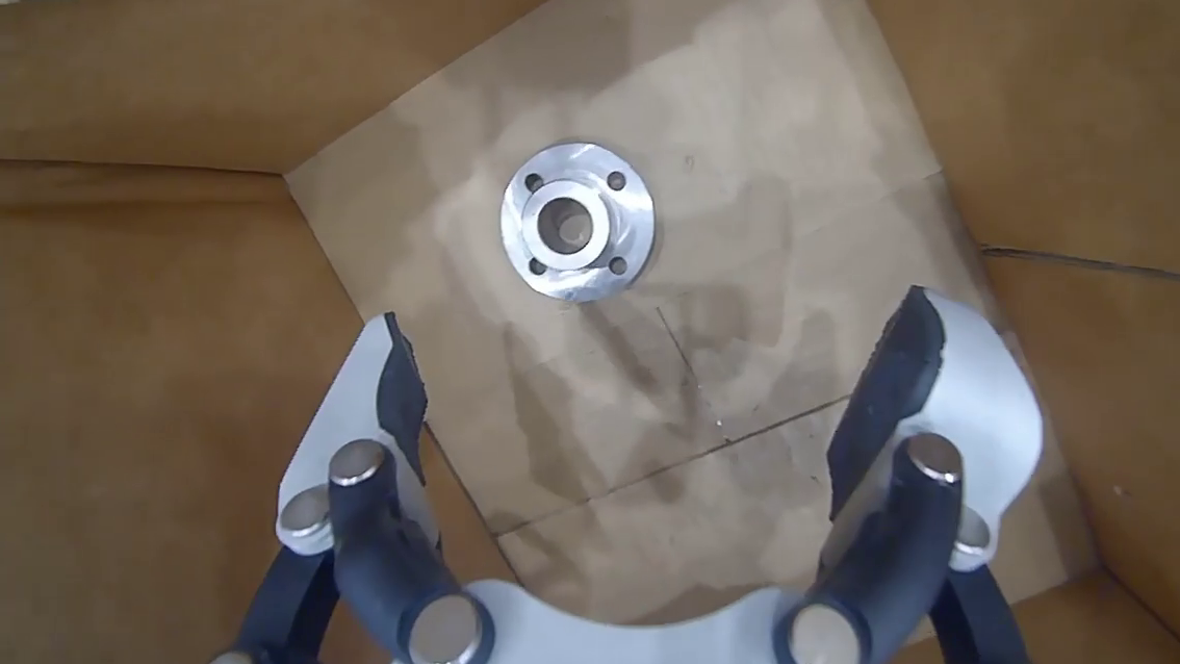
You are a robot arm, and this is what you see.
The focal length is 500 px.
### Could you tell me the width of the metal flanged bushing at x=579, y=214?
Looks like 5.6 cm.

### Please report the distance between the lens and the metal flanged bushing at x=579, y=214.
Roughly 18.6 cm.

